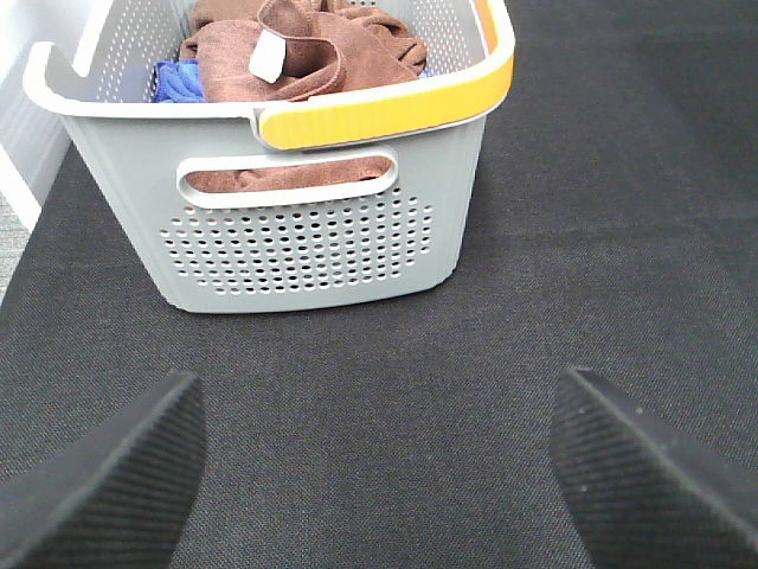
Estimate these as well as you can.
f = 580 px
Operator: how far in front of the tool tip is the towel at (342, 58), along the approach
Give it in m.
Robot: Something like 0.350 m.
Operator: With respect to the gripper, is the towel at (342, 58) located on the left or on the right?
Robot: The towel at (342, 58)? left.
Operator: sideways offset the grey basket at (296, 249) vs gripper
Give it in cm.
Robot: Around 4.7 cm left.
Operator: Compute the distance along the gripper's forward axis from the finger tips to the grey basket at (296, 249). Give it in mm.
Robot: Around 248 mm forward.
